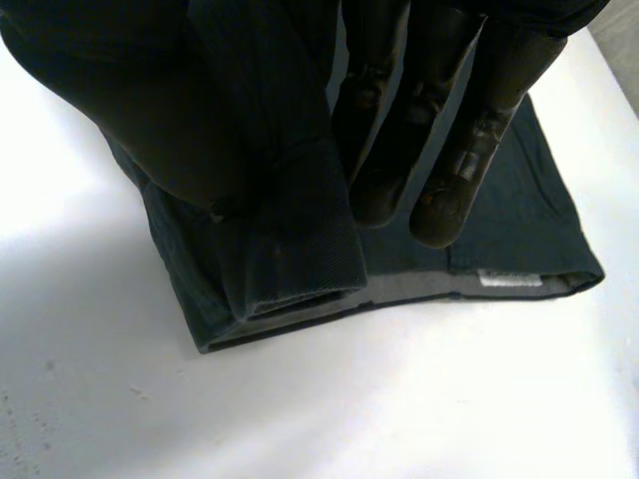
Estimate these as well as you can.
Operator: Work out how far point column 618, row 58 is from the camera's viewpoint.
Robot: 60.0 centimetres.
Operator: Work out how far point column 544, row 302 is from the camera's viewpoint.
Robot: 30.1 centimetres.
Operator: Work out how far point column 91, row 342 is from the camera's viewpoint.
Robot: 14.6 centimetres.
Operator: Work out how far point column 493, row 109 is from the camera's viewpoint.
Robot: 11.2 centimetres.
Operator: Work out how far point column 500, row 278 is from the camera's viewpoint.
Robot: 26.7 centimetres.
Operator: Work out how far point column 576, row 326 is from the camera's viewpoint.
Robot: 31.1 centimetres.
